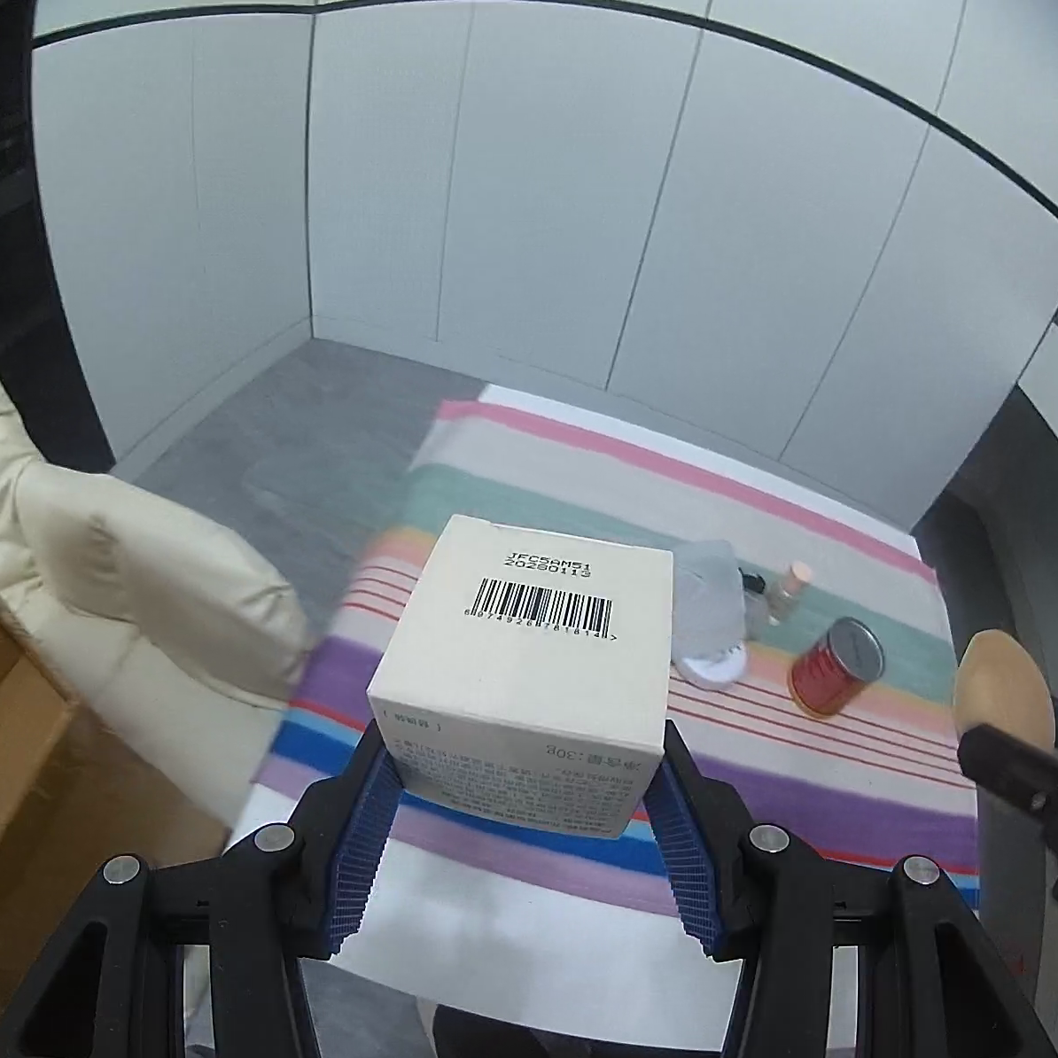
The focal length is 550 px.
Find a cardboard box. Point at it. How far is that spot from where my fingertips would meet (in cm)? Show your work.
Where the fingertips would meet: at (516, 735), depth ≈ 13.1 cm
Cardboard box: at (518, 690), depth ≈ 8.6 cm
Ahead = object depth − fingertip depth = 8.6 − 13.1 = -4.5 cm
Right of the fingertips ≈ 0.0 cm
Down from the fingertips ≈ -1.9 cm
Straight-line distance = √(ahead² + right² + down²) = √((-4.5)² + 0.0² + (-1.9)²) = 4.9 cm
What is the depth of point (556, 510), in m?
0.454
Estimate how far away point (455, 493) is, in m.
0.448
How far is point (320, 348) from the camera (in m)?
1.398
